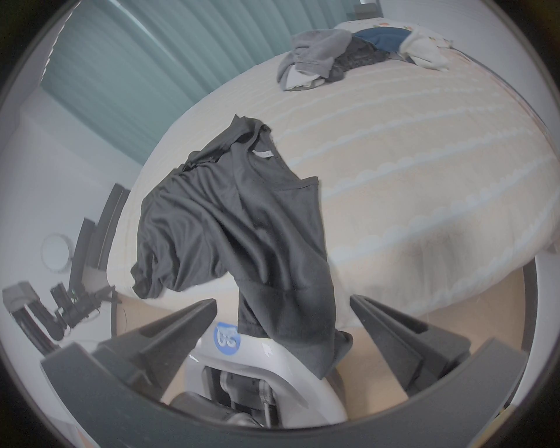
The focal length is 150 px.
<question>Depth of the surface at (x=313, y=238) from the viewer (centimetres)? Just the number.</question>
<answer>16.3</answer>
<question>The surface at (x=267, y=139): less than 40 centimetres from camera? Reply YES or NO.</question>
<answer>YES</answer>
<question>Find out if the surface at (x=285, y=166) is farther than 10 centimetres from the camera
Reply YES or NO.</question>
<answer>YES</answer>
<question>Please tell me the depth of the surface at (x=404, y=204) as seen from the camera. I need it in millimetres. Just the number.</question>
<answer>131</answer>
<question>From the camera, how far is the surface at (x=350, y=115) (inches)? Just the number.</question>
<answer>8.1</answer>
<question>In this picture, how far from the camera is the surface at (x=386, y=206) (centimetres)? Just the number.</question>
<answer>14.0</answer>
